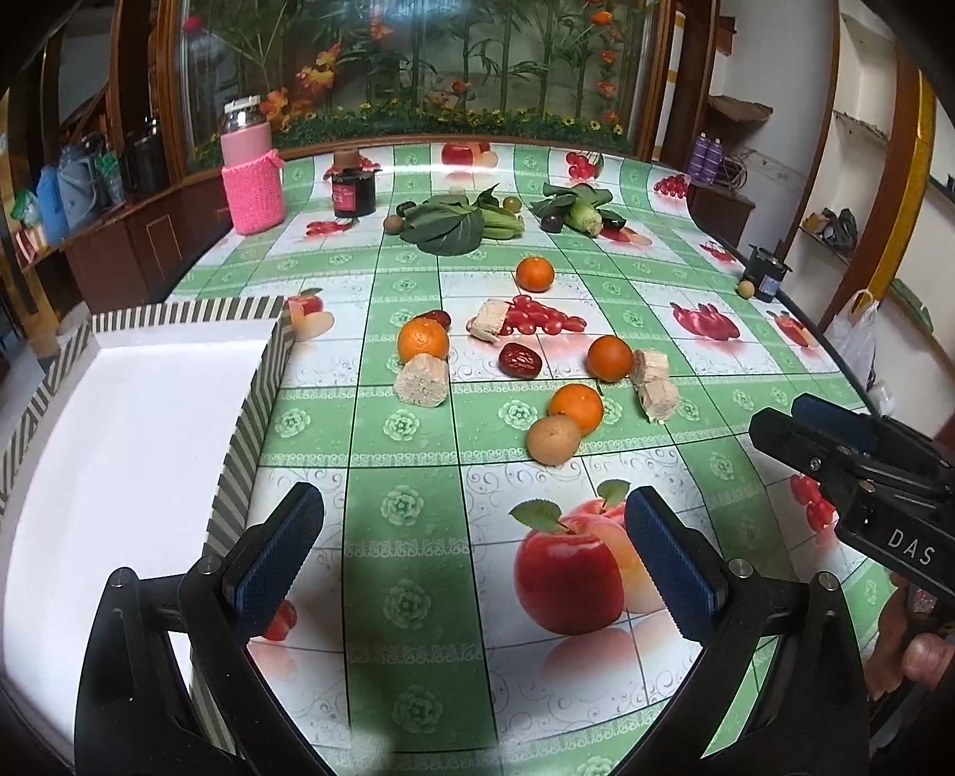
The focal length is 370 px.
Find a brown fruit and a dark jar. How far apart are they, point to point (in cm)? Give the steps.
Brown fruit: pixel (552, 440), depth ≈ 18.0 cm
Dark jar: pixel (353, 184), depth ≈ 38.9 cm
Difference across the image ≈ 33.8 cm
Depth difference = 38.9 − 18.0 = 20.9 cm
Straight-line distance = √(difference across the image² + depth difference²) = √(33.8² + 20.9²) = 39.7 cm
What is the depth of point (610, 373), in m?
0.228
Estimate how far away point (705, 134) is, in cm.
104.8
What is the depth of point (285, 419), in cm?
20.2
